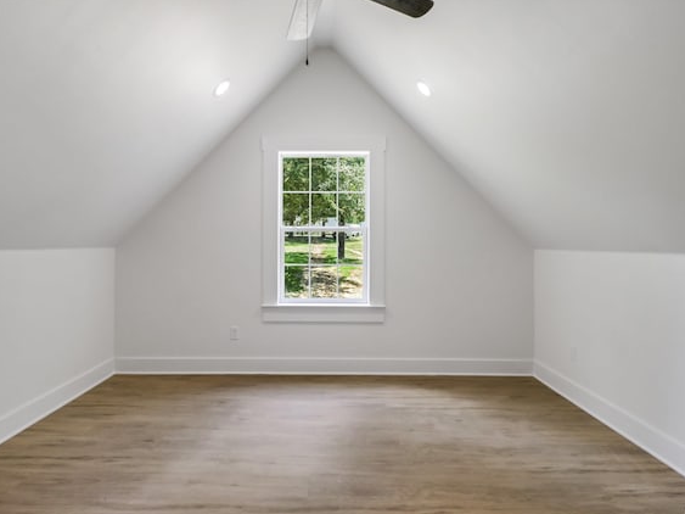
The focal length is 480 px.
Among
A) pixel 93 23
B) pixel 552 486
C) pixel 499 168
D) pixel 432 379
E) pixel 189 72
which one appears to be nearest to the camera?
pixel 93 23

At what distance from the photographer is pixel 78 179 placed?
9.49 feet

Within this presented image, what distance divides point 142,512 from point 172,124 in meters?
2.38

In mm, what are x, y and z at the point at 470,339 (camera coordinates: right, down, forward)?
(1179, 758, 4468)

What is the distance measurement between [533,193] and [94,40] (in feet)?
9.16

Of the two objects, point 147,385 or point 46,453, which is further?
point 147,385

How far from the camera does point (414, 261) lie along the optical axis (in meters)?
4.47

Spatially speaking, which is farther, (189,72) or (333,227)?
(333,227)

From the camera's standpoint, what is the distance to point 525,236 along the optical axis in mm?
4355

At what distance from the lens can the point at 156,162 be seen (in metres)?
3.61

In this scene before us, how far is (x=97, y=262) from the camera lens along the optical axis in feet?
13.5

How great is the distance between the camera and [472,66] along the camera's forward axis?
8.95ft

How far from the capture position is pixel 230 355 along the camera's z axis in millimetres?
4458

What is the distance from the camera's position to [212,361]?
4449mm

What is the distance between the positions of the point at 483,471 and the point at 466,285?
2.14 meters

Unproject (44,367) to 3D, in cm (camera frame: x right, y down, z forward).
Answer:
(-208, 77, 334)

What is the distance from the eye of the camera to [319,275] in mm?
4607

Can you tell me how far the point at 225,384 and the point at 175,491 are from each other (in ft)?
5.87

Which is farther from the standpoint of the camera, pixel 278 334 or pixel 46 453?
pixel 278 334

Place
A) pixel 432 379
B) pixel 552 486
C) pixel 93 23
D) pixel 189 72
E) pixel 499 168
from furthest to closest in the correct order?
pixel 432 379 → pixel 499 168 → pixel 189 72 → pixel 552 486 → pixel 93 23

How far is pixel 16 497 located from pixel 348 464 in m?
1.62

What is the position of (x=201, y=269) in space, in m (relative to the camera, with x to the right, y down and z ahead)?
(-1.30, 0.12, 4.44)

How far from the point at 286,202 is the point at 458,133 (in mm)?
1746
